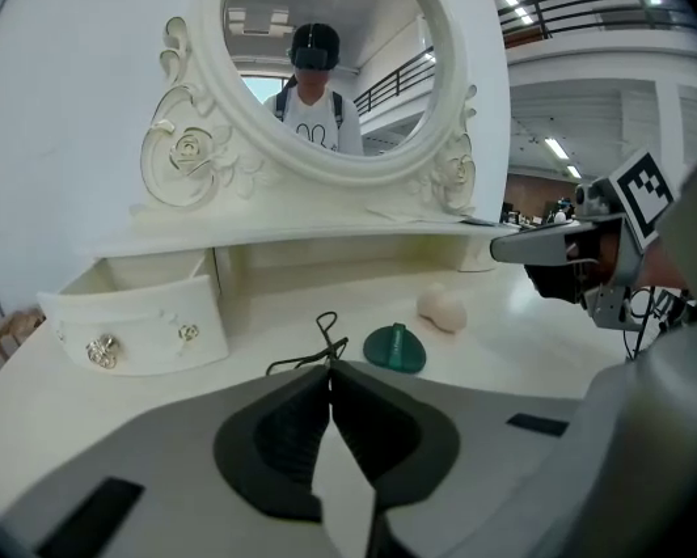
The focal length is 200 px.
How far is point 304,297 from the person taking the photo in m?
0.244

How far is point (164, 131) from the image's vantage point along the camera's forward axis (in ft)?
0.521

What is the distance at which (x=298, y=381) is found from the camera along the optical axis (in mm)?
85

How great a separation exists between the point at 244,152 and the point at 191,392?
0.965ft

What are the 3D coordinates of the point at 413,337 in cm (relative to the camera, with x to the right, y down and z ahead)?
(6.0, 5.4, 17.9)

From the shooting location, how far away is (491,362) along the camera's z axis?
16.7 centimetres

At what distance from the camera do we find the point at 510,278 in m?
0.355

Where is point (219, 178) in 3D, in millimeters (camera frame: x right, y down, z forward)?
(-183, -142, 226)

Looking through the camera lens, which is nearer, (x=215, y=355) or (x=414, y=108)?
(x=215, y=355)

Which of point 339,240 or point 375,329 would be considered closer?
point 375,329

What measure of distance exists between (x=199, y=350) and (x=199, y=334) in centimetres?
1.5

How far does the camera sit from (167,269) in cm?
14.8

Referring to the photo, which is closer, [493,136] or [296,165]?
[296,165]

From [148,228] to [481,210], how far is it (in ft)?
2.619

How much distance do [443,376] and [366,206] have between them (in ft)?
0.938

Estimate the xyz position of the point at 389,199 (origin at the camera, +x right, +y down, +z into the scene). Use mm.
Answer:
(80, -148, 353)

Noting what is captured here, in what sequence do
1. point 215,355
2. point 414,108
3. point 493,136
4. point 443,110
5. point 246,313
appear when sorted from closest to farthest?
point 215,355, point 246,313, point 443,110, point 493,136, point 414,108

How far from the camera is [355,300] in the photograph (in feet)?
0.824

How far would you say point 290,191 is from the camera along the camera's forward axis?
28.0 cm

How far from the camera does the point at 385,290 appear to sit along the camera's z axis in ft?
0.922

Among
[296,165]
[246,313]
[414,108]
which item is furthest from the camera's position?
[414,108]

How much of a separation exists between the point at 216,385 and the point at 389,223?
258 mm

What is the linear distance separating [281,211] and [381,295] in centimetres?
19.8
